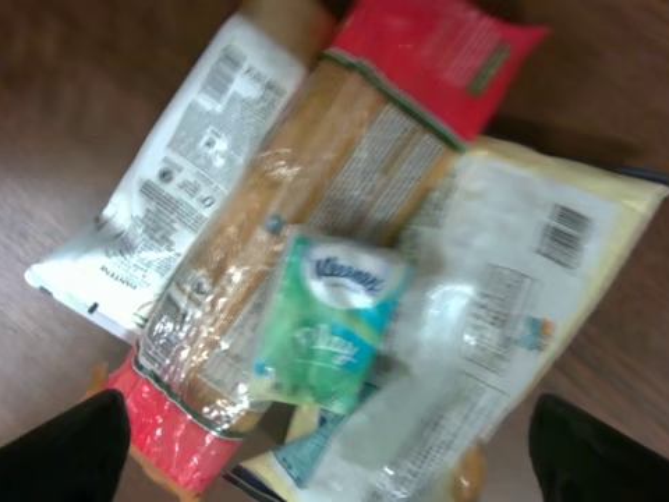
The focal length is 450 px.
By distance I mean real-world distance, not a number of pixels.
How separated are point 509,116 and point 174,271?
7.49 inches

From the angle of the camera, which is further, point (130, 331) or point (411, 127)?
point (130, 331)

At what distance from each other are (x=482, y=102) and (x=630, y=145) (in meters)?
0.082

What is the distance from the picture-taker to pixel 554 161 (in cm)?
20.3

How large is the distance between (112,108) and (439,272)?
0.722 ft

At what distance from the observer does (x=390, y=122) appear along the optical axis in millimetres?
200

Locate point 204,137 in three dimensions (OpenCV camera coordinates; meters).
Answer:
(-0.065, -0.057, 0.225)

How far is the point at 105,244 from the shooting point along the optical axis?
0.242 meters

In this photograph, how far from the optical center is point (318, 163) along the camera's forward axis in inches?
8.15

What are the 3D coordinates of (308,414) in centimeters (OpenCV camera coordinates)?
(-1.2, 7.9, 21.8)

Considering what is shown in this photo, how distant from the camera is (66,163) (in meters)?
0.281

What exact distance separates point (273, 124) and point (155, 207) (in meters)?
0.076

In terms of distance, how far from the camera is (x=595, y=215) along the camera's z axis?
18.9 cm

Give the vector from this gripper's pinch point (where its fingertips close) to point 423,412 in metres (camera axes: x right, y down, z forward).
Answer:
(0.039, 0.034, 0.097)

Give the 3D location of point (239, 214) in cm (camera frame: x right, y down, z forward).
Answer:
(-4.6, -1.8, 21.9)

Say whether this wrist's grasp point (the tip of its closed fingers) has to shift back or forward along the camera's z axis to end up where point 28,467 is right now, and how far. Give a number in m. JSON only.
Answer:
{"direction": "back", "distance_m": 0.031}

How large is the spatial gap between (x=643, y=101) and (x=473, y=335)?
0.468ft

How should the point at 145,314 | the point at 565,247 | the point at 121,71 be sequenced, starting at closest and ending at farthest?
the point at 565,247
the point at 145,314
the point at 121,71

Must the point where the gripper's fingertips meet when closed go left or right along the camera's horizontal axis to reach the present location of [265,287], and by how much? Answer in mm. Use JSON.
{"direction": "left", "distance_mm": 31}

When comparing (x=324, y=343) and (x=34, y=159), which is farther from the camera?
(x=34, y=159)

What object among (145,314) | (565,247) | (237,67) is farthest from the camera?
(145,314)

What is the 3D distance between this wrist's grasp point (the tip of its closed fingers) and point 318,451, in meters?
0.123

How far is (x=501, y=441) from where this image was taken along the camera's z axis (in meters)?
0.233

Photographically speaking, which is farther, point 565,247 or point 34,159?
point 34,159

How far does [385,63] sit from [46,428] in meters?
0.177

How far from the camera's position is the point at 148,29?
0.883ft

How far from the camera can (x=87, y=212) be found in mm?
279
